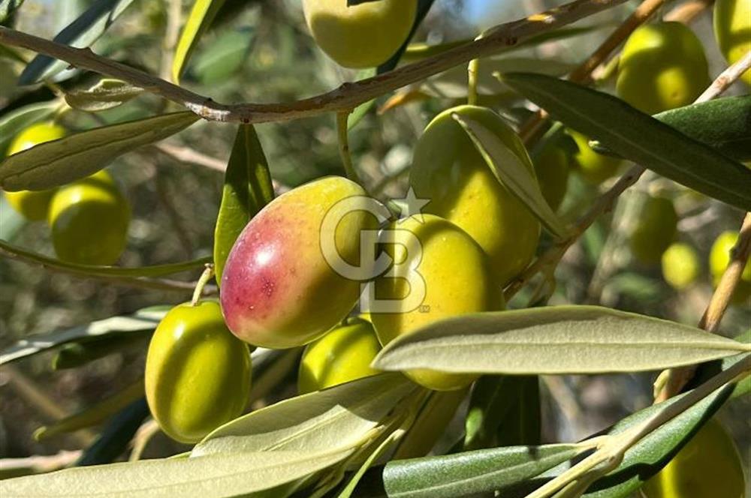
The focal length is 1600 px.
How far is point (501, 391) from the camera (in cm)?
24.3
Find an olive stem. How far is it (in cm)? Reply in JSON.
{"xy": [345, 146], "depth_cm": 21.1}
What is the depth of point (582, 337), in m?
0.183
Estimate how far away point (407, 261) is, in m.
0.193
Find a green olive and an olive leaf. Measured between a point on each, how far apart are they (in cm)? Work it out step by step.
Green olive: pixel (475, 190), depth ~ 20.4 cm
Olive leaf: pixel (312, 421), depth ~ 20.5 cm
Gap in the image plane ~ 3.6 cm
Depth gap = 20.5 - 20.4 = 0.1 cm
Distance = sqrt(gap in the image plane**2 + depth gap**2) = sqrt(3.6**2 + 0.1**2) = 3.6 cm
